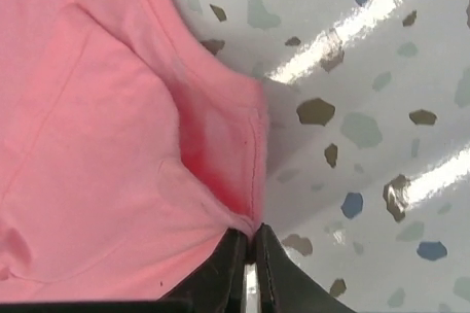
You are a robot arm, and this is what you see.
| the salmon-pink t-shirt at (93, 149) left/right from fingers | 0.104 meters to the left |
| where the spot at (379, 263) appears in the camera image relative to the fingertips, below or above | below |
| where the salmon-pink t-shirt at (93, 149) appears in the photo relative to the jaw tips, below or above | above |
